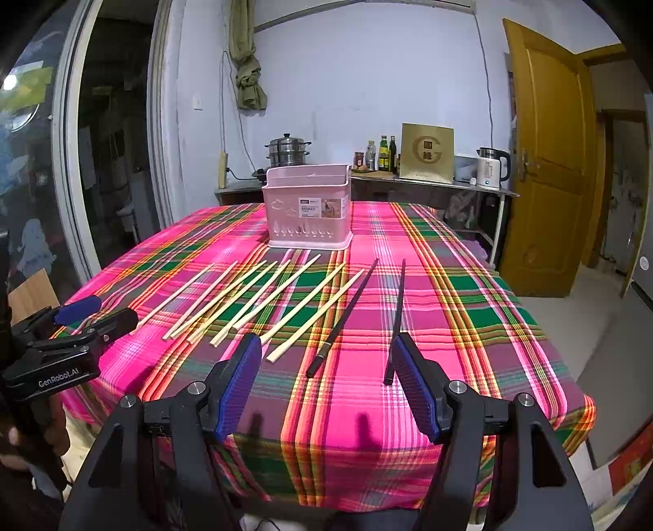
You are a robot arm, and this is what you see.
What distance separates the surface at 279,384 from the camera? 18.6 cm
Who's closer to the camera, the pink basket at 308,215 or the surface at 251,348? the surface at 251,348
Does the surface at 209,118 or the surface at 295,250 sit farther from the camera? the surface at 209,118
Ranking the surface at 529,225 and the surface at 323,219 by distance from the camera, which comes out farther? the surface at 529,225
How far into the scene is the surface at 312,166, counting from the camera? 45.5 cm
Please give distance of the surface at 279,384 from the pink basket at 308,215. 28.8 cm
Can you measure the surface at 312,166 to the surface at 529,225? 150.3 cm
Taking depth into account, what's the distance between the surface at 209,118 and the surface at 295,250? 138.6 cm
